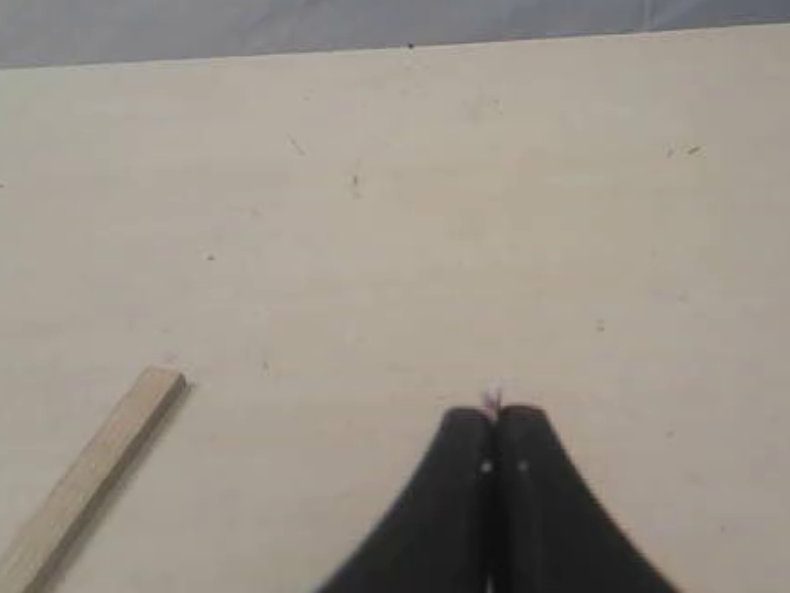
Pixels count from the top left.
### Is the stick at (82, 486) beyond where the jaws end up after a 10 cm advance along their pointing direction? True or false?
True

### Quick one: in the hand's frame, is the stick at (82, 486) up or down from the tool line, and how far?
You'd move 5.4 in down.

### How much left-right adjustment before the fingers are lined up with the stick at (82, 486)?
6.1 in to the left or so.

